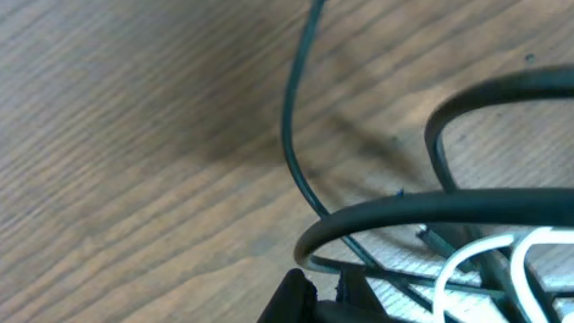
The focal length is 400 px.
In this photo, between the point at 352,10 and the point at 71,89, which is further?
the point at 71,89

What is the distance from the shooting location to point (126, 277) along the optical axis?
23.1 cm

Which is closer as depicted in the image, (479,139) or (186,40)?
(479,139)

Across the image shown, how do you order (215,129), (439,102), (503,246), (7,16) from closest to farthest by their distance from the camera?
(503,246)
(439,102)
(215,129)
(7,16)

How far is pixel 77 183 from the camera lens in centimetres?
23.9

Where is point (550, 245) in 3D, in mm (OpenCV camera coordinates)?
(133, 43, 188)

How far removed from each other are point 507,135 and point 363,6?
0.337ft

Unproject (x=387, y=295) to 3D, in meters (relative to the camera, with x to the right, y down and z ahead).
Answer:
(0.053, 0.070, 0.203)

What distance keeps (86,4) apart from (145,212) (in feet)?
0.42

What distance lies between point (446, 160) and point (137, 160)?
0.557 ft

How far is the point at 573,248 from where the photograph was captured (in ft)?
0.61

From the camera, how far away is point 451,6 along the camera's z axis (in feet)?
0.66

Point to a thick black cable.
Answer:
[484, 212]

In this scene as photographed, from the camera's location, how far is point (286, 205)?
215 mm

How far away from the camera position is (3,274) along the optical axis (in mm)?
246

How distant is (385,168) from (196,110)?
10.9cm

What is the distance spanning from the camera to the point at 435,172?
20.0cm

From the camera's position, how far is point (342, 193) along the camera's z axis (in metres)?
0.21
